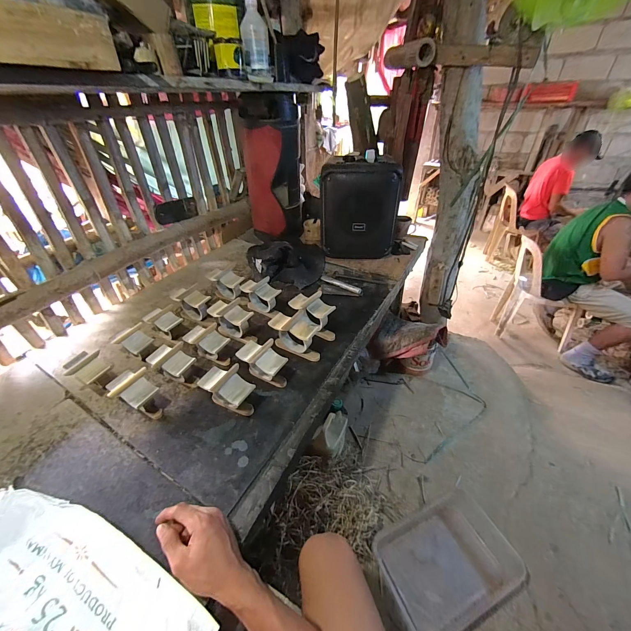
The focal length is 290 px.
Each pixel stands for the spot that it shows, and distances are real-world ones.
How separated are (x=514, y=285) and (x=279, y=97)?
1946 mm

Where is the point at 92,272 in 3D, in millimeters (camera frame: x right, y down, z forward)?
(-645, -123, 836)

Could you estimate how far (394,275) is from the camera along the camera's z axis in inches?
40.68

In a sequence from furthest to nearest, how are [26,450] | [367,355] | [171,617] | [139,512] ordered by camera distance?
[367,355] → [26,450] → [139,512] → [171,617]

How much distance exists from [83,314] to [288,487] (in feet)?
2.691

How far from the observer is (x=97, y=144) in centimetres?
81.9

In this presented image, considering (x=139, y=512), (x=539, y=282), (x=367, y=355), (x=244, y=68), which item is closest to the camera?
(x=139, y=512)

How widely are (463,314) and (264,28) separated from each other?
2.304 m

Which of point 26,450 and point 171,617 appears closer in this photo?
point 171,617

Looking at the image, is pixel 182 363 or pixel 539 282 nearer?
pixel 182 363

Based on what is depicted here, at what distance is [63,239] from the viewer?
0.816 metres

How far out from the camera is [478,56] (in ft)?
2.906

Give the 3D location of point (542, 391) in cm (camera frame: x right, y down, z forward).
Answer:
(120.7, 40.3, 153.9)

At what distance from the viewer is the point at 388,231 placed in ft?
3.481

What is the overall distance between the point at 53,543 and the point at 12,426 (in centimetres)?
34.4

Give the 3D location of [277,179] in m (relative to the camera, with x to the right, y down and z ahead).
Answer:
(-0.147, -0.522, 1.110)

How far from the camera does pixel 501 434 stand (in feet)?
3.798

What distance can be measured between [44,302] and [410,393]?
4.506 feet

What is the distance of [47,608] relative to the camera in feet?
1.248

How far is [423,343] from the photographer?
117.9 cm

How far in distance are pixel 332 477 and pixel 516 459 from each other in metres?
0.716

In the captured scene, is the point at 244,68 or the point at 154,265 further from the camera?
the point at 154,265

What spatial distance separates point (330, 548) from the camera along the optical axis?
533 millimetres
